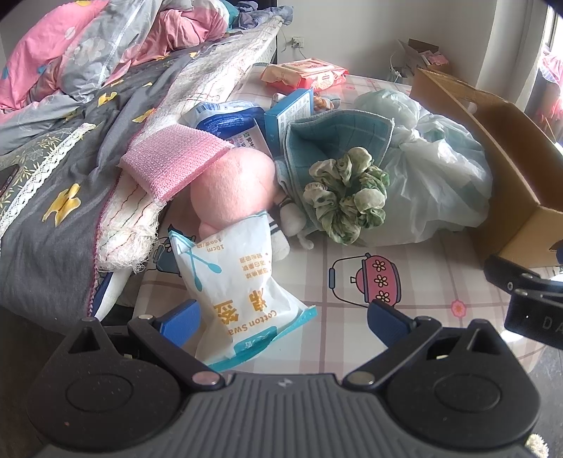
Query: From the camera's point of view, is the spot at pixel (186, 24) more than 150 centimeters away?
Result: No
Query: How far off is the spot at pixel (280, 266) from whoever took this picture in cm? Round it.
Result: 26 centimeters
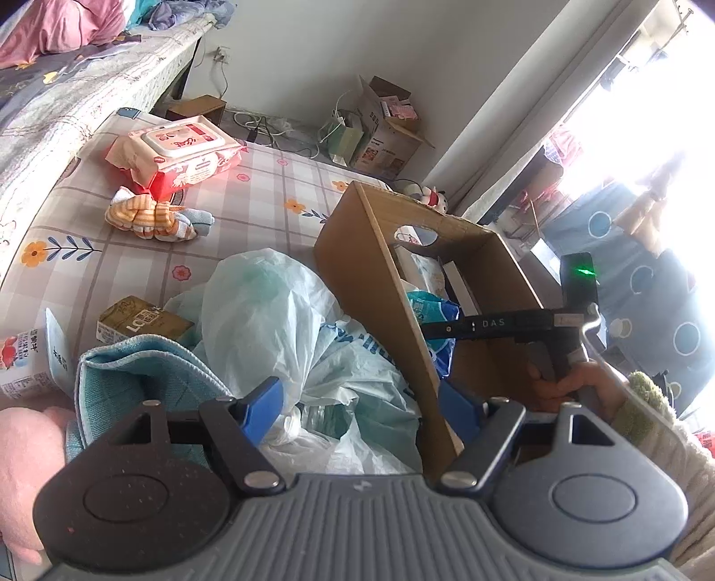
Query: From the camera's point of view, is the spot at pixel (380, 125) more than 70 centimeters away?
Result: Yes
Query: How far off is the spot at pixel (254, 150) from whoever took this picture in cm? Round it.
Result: 54 centimeters
